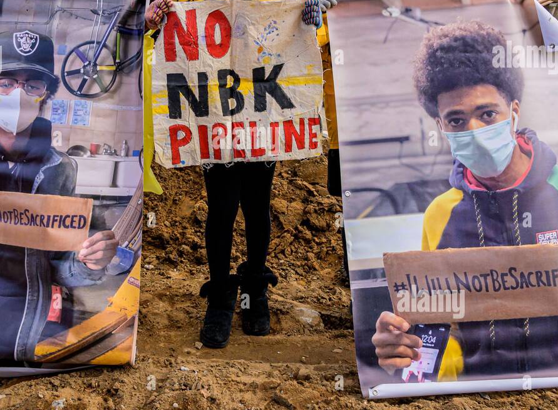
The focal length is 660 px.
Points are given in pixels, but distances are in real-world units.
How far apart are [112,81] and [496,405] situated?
2145 mm

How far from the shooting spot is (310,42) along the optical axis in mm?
3078

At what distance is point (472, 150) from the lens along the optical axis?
296cm

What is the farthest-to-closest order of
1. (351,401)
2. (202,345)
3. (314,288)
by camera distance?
(314,288)
(202,345)
(351,401)

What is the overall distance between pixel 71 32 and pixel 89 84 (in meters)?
0.26

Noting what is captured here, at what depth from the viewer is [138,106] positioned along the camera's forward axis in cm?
299

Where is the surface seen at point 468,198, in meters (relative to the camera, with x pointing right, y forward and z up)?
(0.82, 2.93, 0.03)

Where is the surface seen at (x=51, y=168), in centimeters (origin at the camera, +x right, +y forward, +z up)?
(-102, 293, 17)

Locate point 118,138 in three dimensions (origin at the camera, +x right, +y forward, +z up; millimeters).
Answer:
(-732, 2975, 301)

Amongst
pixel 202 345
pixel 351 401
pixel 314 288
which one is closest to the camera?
pixel 351 401

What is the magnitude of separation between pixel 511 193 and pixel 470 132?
319 millimetres

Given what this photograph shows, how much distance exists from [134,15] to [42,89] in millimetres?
544

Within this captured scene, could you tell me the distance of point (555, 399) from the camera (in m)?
2.81

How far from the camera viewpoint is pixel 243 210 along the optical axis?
330 cm

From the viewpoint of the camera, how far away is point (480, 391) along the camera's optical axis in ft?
9.20

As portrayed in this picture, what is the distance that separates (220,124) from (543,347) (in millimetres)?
1690

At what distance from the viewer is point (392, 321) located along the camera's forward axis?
110 inches

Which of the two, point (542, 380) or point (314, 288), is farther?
point (314, 288)

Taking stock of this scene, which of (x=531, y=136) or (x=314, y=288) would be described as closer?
(x=531, y=136)

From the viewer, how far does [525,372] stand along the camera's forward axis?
9.35 ft

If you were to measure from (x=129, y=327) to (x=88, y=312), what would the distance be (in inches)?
7.5

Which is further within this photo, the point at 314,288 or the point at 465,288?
the point at 314,288

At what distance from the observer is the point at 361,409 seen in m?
2.71
